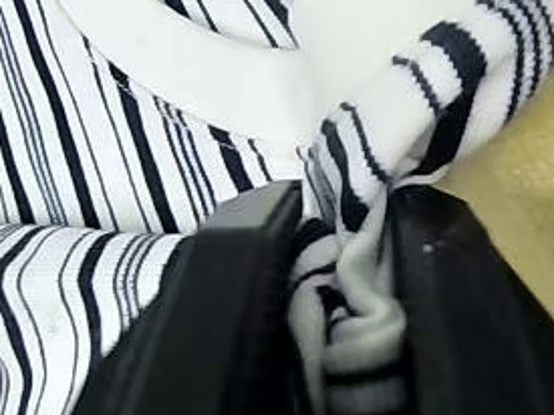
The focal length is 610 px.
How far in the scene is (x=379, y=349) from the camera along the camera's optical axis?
0.228ft

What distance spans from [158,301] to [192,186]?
0.06 metres

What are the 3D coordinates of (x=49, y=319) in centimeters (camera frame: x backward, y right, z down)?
(-13.4, -4.6, 2.2)

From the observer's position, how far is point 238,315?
2.49 inches

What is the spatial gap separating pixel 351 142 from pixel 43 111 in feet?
0.32

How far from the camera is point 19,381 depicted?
5.40 inches

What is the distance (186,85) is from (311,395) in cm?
8.5

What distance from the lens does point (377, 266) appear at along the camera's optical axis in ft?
0.26

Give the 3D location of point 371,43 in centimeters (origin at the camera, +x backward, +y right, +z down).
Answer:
(-8.8, 1.4, -2.4)

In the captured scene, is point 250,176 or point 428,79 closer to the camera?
point 428,79

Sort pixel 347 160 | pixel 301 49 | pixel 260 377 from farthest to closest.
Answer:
1. pixel 301 49
2. pixel 347 160
3. pixel 260 377

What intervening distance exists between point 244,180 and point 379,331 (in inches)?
2.42

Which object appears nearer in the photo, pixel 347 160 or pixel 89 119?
pixel 347 160

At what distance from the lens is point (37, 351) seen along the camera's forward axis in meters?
0.14

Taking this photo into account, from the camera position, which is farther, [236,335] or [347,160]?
[347,160]

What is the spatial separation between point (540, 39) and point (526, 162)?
0.059ft

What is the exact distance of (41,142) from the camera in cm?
15.6

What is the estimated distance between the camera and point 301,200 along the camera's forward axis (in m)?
0.09

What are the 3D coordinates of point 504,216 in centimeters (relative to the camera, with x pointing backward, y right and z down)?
(-8.6, 3.3, 0.1)

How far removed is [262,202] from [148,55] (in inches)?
2.68

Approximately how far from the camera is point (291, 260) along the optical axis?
7.7 centimetres

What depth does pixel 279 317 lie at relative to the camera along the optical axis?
0.220 ft

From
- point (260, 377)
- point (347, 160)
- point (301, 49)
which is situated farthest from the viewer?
point (301, 49)
